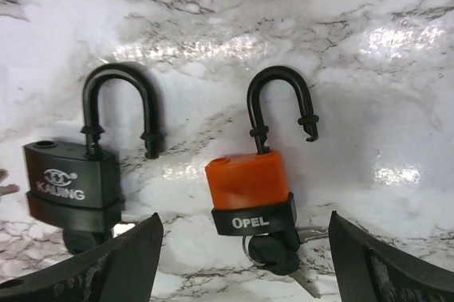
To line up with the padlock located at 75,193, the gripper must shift left.
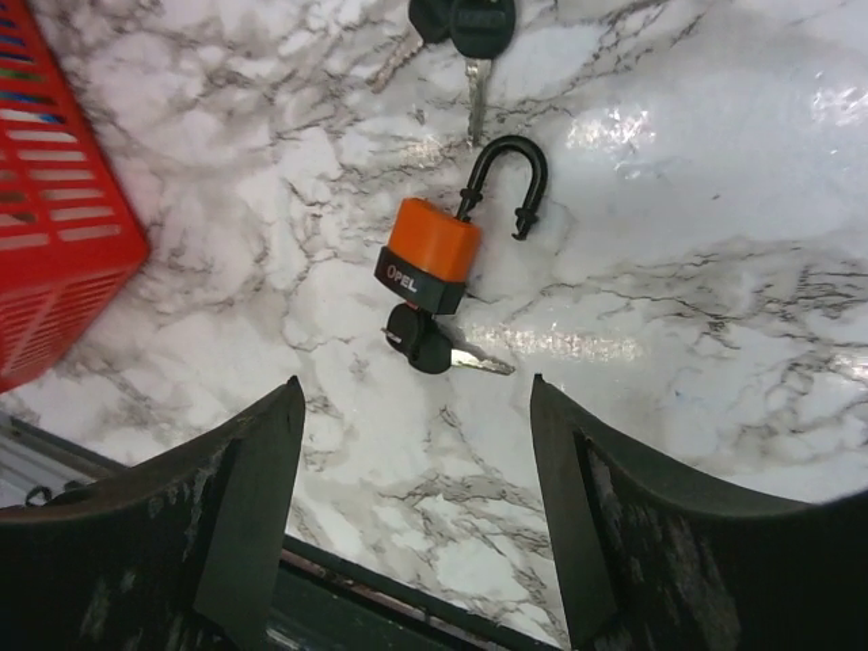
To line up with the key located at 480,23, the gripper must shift right.
